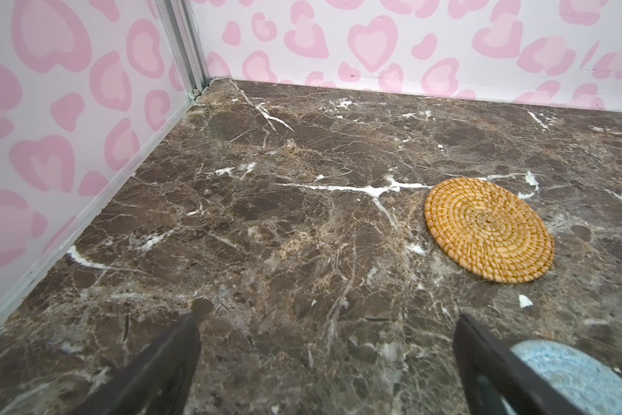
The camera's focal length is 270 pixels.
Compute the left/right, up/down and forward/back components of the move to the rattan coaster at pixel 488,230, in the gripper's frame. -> Right: 148 millimetres / down: 58 millimetres / forward: 127 millimetres.
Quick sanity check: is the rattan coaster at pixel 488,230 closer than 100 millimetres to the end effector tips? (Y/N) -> N.
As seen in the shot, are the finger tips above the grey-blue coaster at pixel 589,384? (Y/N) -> Y.
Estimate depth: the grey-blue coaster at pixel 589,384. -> Approximately 161 millimetres.
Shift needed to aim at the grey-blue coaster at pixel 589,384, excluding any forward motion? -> Right: 162 millimetres / down: 89 millimetres.
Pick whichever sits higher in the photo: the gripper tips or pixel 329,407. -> The gripper tips.
